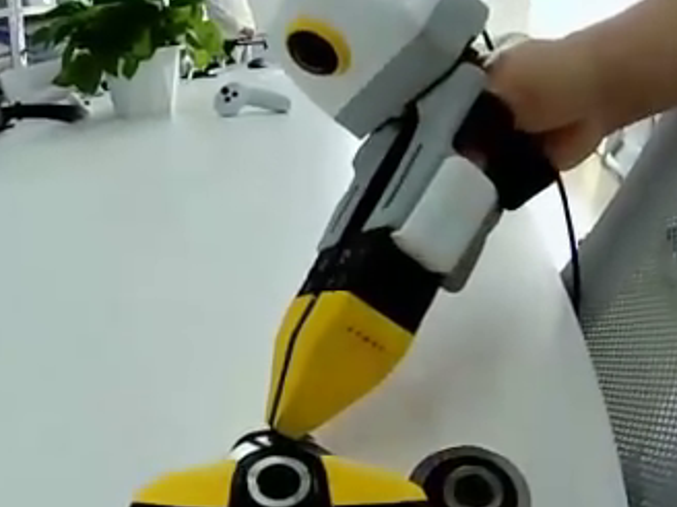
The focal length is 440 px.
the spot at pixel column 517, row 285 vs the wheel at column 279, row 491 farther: The spot at pixel column 517, row 285.
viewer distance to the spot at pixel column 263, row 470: 0.113 metres.
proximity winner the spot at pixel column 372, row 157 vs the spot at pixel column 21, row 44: The spot at pixel column 372, row 157.
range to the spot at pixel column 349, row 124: 0.188 metres.
